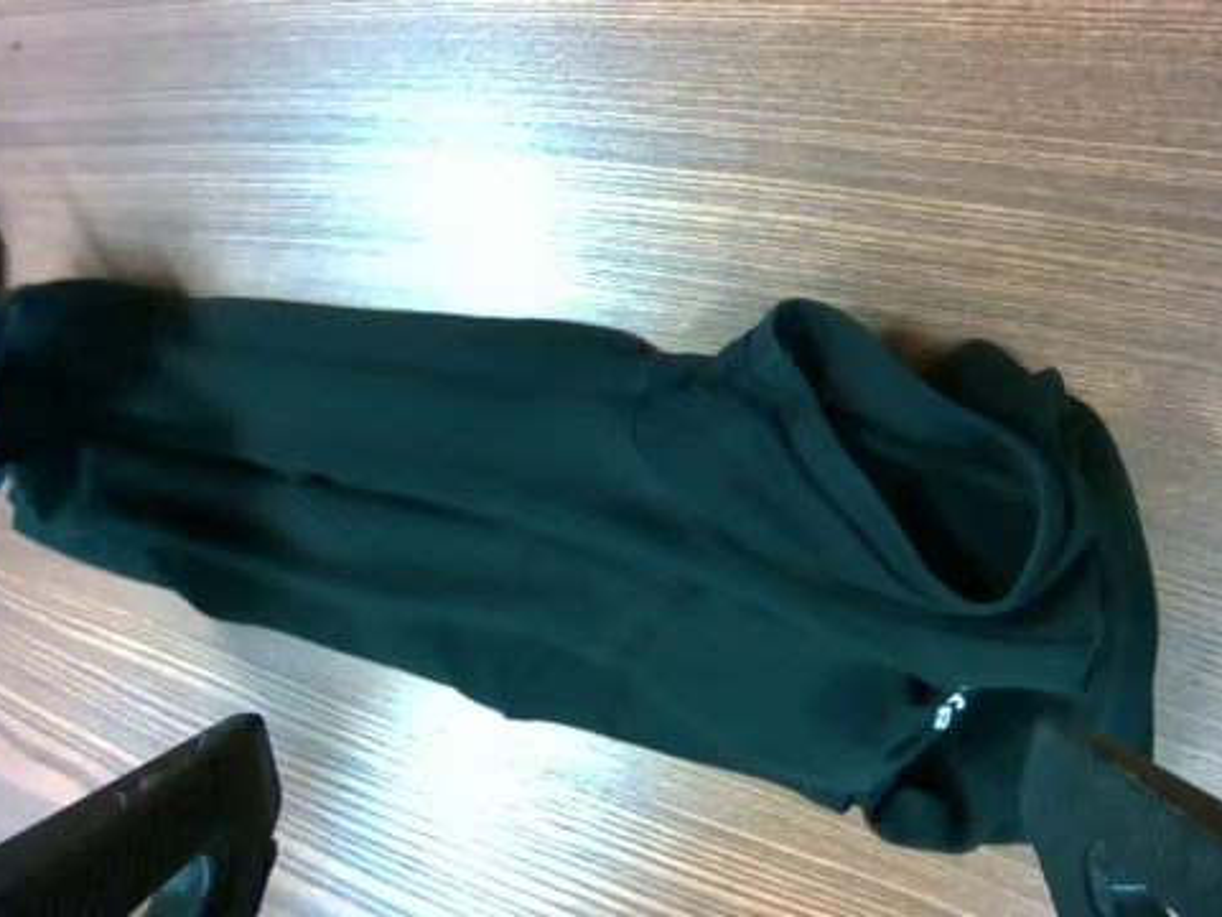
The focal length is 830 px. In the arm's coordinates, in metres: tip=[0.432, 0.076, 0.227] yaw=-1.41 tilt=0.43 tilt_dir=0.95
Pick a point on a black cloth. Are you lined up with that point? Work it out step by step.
Black cloth: pixel (770, 556)
Spot straight below the gripper: (850, 489)
Offset right in the picture ≈ -0.030 m
Offset up in the picture ≈ -0.030 m
Picture right, in the arm's axes = (cos(yaw), sin(yaw)) = (cos(-1.41), sin(-1.41)) = (0.160, -0.987)
Picture up, in the arm's axes = (-sin(yaw), cos(yaw)) = (0.987, 0.160)
Move = offset right × picture right + offset up × picture up = -0.030 × (0.160, -0.987) + (-0.030) × (0.987, 0.160) = (-0.034, 0.025) m
Goal = tip + move = (0.432, 0.076) + (-0.034, 0.025) = (0.398, 0.101) m
Length of the move = √((-0.034)² + 0.025²) = 0.042 m
Lined up (within 0.02 m)? 0.042 ≥ 0.02, so no
